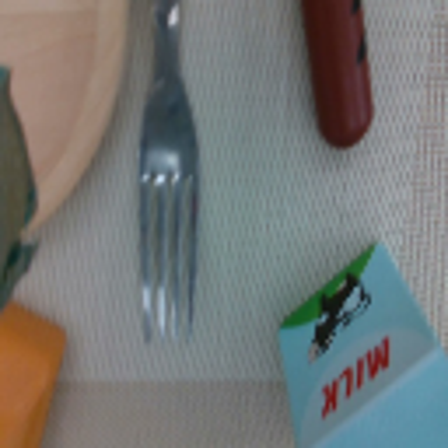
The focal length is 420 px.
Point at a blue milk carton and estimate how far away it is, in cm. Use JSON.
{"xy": [365, 358], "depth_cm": 13.0}
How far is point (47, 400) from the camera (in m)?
0.164
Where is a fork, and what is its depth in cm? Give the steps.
Pixel: (162, 176)
Opposite edges: (141, 171), (197, 171)
Apparent size = 197 - 141 = 56 px
Actual size: about 2.0 cm
Depth = focal length * actual size / apparent size = 420 * 2.0 / 56 = 15.0 cm
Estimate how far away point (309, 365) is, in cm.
14.3
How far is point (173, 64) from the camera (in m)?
0.150
